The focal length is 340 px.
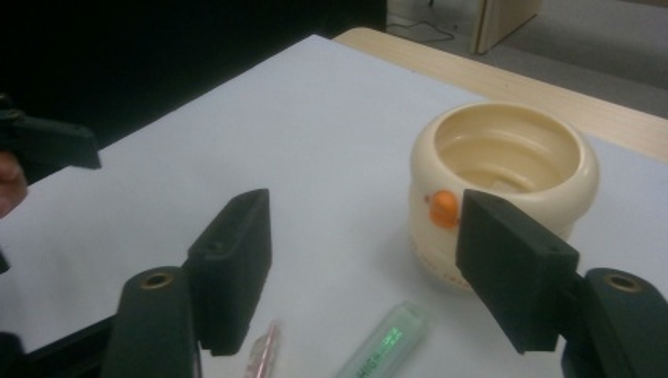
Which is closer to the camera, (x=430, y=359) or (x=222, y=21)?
(x=430, y=359)

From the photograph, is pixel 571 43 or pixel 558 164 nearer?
pixel 558 164

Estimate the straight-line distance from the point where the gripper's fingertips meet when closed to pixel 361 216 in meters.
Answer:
0.186

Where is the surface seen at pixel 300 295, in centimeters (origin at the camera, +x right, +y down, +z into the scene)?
(-2.5, 7.9, 25.6)

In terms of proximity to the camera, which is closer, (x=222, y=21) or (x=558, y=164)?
(x=558, y=164)

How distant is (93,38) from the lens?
0.443 meters

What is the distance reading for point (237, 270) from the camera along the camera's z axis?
0.070 m

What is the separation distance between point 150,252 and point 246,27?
0.419 meters

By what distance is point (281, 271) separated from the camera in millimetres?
271

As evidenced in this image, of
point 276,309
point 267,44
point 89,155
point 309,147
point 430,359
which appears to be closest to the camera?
point 89,155

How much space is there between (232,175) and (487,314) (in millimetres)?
259

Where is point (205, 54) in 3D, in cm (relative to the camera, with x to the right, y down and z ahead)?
(-20.0, -21.1, 53.4)

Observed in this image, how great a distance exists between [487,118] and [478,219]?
15.9cm

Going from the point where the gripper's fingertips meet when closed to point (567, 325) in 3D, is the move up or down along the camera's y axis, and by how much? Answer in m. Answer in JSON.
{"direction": "down", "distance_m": 0.021}

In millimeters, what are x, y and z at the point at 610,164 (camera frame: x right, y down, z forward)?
(245, -22, 300)

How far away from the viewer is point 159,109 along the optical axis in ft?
1.652

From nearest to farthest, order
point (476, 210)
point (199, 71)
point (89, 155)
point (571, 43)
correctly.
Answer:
point (476, 210) → point (89, 155) → point (199, 71) → point (571, 43)

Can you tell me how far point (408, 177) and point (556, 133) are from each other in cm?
13.3

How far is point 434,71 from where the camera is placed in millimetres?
470

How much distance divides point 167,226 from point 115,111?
265mm

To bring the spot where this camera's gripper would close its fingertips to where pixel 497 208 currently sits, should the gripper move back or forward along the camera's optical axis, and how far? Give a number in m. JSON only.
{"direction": "back", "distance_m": 0.024}

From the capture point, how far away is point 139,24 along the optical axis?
0.464m

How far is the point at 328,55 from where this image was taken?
1.624 ft

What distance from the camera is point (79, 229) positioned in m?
0.327

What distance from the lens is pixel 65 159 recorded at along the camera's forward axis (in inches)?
7.61

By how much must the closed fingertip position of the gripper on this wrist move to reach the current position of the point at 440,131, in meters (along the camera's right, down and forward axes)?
(0.059, -0.043, 0.105)

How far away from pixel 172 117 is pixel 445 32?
1745 mm
